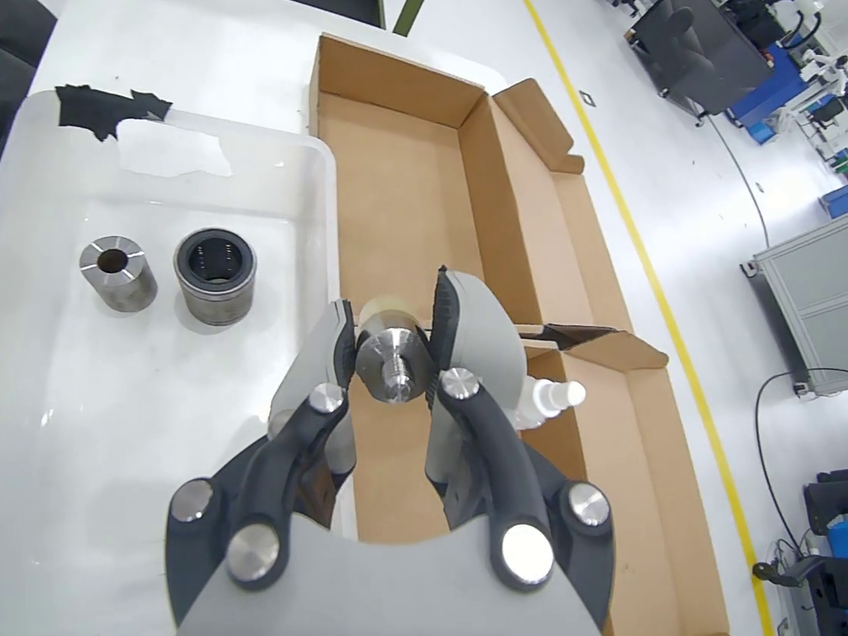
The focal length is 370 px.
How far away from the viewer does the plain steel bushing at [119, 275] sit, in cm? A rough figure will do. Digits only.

24

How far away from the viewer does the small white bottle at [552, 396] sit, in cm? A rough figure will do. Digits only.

24

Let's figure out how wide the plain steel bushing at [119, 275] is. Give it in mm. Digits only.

39

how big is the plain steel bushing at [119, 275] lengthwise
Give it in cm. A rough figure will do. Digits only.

6

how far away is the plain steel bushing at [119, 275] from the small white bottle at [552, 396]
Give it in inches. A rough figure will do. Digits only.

12

